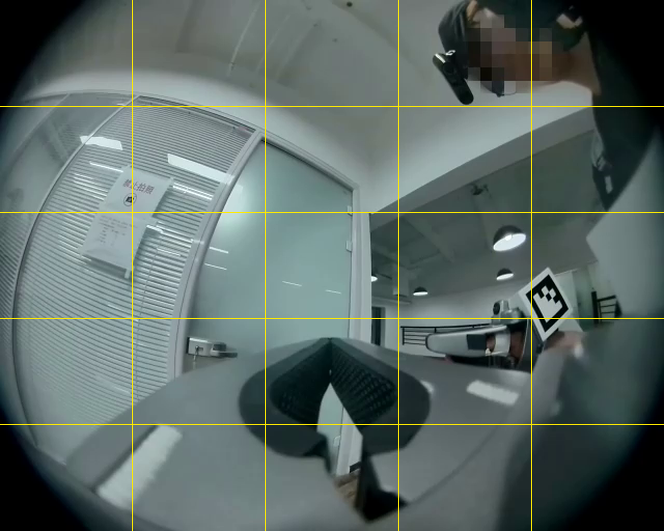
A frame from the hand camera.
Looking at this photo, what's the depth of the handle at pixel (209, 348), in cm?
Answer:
It's 49.3 cm away.
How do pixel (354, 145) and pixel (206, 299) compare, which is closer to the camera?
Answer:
Pixel (206, 299) is closest.
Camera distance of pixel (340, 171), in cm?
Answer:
120.8 cm from the camera.
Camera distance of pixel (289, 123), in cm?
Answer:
I'd say 102.0 cm.
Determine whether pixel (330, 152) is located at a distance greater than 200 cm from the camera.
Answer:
no
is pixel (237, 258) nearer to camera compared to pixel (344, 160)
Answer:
yes
